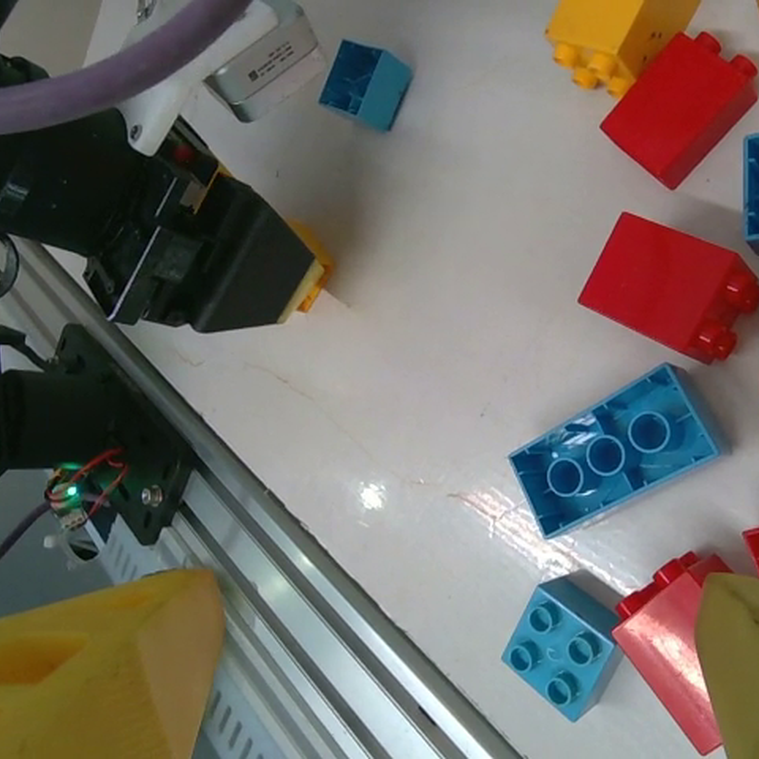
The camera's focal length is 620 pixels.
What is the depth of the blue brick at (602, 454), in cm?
20.4
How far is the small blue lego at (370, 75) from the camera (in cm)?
26.8
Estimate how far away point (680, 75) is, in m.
0.20
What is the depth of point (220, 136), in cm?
38.8
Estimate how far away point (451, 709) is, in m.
0.25
